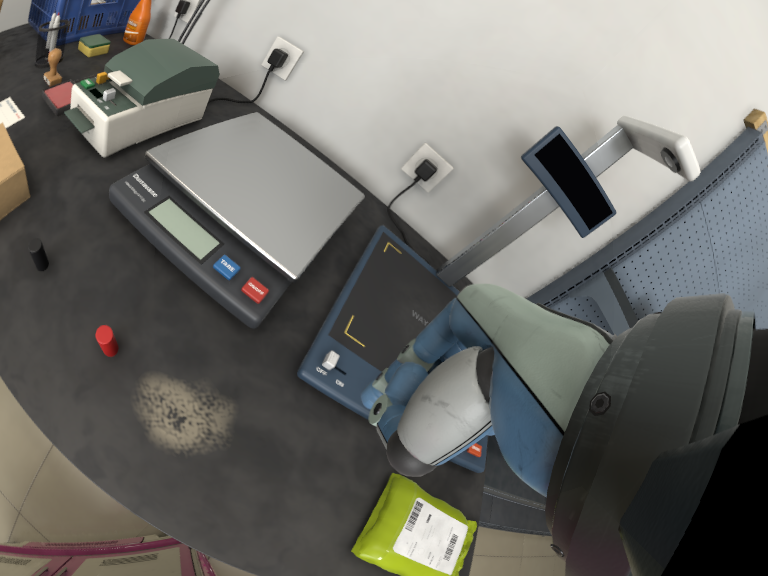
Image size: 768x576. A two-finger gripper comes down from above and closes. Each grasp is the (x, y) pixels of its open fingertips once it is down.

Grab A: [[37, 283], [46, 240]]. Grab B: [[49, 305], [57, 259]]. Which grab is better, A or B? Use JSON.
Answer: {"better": "A", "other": "slips"}

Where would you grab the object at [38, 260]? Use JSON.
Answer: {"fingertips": [[28, 269], [54, 252]]}

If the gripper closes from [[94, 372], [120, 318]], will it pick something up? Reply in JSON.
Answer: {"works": true}

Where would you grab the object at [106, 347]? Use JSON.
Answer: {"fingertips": [[93, 354], [124, 336]]}

